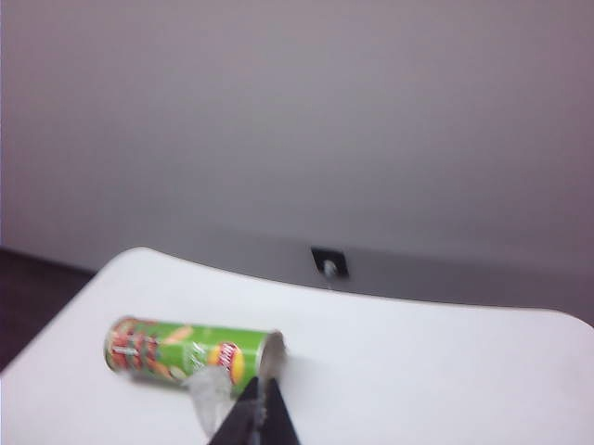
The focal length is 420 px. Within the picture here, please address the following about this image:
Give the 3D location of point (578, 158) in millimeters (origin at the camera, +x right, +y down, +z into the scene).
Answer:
(429, -98, 658)

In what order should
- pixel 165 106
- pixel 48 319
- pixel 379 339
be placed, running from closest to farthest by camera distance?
1. pixel 379 339
2. pixel 165 106
3. pixel 48 319

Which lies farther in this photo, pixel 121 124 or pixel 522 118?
pixel 121 124

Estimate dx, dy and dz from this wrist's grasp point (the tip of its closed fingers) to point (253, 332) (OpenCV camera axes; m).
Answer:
(-0.045, 0.087, 0.376)

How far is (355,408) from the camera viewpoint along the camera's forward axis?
44.3cm

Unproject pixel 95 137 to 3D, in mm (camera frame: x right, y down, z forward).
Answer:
(-572, -231, 1171)

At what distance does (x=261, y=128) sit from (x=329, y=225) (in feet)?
0.910

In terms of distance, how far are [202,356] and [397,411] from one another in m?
0.213

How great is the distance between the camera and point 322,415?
1.460 ft

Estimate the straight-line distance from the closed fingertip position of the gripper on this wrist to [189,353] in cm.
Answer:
40.8

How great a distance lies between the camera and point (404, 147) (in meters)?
0.778

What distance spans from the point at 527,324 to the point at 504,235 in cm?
37.8

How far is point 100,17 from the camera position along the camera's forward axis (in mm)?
901

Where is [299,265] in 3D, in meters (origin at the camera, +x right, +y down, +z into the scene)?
(-0.008, 0.121, 1.149)

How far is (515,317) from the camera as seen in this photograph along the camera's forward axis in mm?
481

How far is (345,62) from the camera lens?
0.723 metres

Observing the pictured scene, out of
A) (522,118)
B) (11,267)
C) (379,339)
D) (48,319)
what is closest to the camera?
(379,339)

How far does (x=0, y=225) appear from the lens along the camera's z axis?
1859 millimetres

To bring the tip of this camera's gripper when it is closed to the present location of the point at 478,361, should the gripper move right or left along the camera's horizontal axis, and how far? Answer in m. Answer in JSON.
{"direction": "right", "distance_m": 0.197}

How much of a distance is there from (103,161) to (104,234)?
0.375m

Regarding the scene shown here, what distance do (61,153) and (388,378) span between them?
123.3cm

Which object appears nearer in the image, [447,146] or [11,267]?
[447,146]

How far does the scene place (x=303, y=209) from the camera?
1.001 m

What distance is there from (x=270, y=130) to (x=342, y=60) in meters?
0.232

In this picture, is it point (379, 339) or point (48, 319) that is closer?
point (379, 339)

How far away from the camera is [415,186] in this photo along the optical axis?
2.701ft

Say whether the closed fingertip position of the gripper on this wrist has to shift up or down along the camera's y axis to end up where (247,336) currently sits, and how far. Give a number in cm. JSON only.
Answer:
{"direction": "down", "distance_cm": 9.0}
